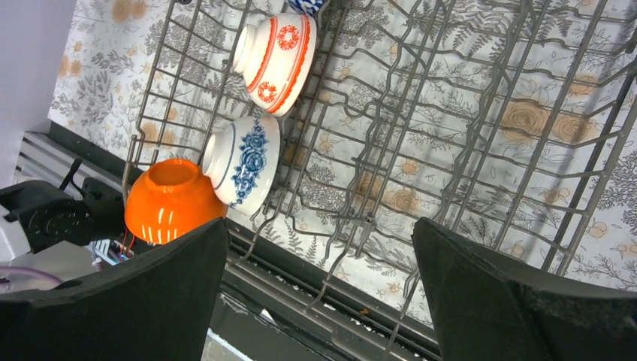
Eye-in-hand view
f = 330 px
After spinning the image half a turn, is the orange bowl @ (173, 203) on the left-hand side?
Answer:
no
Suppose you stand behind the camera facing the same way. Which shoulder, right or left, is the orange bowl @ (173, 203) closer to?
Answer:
left
